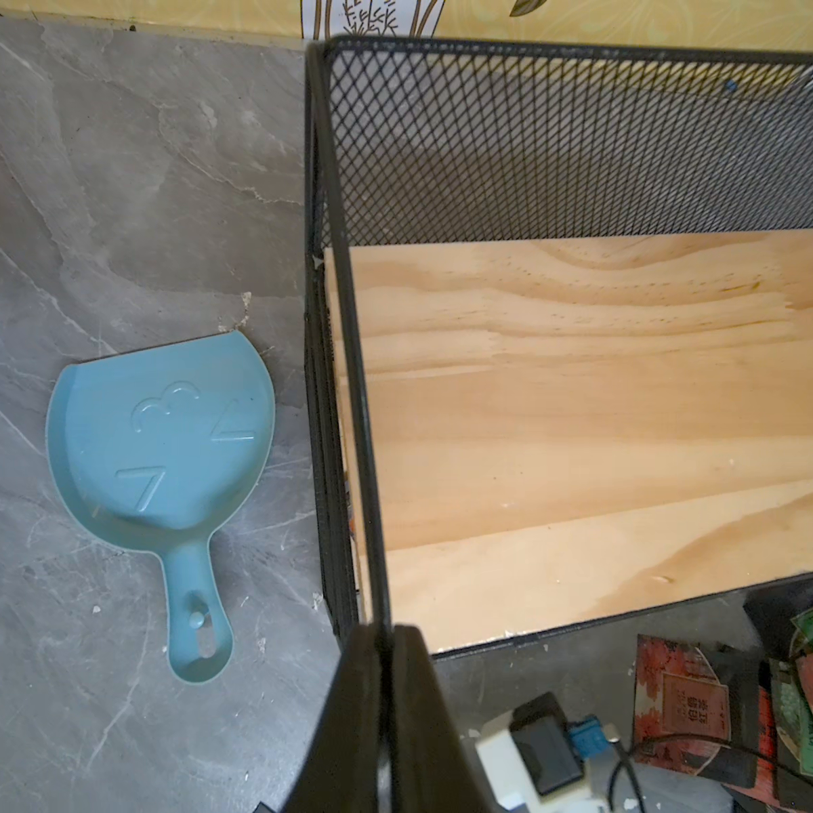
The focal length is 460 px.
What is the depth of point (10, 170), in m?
0.33
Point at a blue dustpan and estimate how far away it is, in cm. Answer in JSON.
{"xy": [163, 416], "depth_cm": 31.6}
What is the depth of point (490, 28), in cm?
42.7
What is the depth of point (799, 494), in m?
0.20
